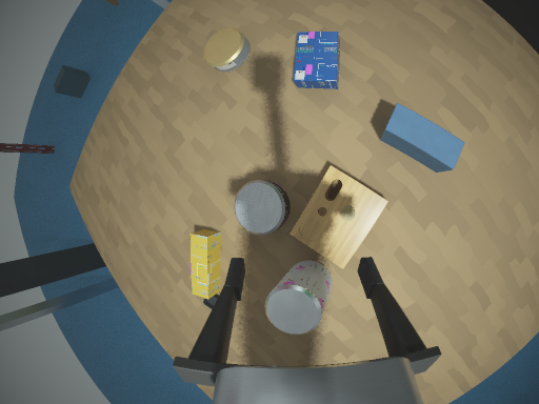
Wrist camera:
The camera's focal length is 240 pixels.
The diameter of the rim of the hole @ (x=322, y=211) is 1.3 cm.
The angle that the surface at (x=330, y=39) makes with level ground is 0 degrees.
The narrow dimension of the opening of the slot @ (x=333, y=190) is 1.6 cm.
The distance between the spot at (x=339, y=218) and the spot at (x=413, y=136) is 14.8 cm.
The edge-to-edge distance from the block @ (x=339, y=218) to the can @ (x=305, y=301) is 2.1 cm.
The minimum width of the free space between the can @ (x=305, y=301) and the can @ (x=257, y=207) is 6.3 cm.
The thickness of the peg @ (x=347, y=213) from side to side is 2.1 cm.
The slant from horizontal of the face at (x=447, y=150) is 0 degrees.
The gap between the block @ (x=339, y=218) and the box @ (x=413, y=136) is 7.2 cm.
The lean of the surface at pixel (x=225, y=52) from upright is 90 degrees.
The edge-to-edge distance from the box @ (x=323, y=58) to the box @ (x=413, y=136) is 9.2 cm.
